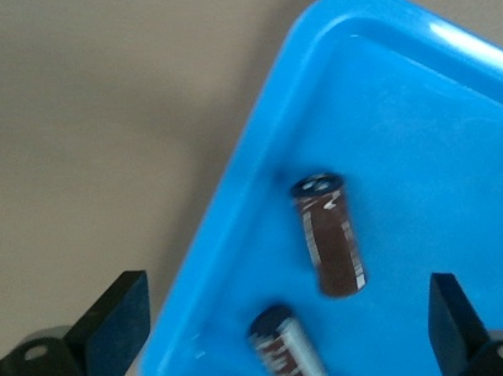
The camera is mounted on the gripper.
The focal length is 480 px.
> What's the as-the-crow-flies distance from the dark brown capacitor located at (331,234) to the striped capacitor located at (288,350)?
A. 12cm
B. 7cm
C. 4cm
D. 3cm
B
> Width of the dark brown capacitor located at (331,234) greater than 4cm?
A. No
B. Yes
A
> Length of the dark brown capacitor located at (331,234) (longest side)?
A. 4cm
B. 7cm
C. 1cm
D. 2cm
B
